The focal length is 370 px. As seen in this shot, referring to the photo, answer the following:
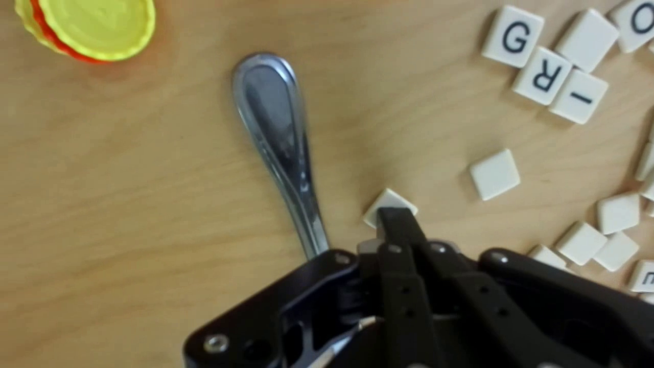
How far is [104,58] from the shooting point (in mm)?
122

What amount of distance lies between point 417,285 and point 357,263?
1.03 inches

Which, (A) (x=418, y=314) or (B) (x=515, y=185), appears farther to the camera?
(B) (x=515, y=185)

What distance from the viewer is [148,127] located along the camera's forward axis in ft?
0.49

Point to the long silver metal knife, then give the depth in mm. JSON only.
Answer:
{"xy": [286, 145], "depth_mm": 152}

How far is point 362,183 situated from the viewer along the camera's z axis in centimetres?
16.7

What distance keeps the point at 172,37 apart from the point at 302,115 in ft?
0.18

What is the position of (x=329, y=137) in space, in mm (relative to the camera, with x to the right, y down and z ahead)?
(0, -21, 157)

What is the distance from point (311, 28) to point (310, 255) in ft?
0.32

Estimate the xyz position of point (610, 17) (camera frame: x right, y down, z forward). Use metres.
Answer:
(0.111, -0.067, 0.149)

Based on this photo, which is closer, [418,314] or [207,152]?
[418,314]

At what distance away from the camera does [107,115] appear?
145mm

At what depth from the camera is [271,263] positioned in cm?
17.9

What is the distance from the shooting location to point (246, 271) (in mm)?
179

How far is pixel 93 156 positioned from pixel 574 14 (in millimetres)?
199

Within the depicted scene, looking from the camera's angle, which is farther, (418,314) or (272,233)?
(272,233)

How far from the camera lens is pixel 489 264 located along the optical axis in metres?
0.12

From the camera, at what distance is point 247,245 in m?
0.17
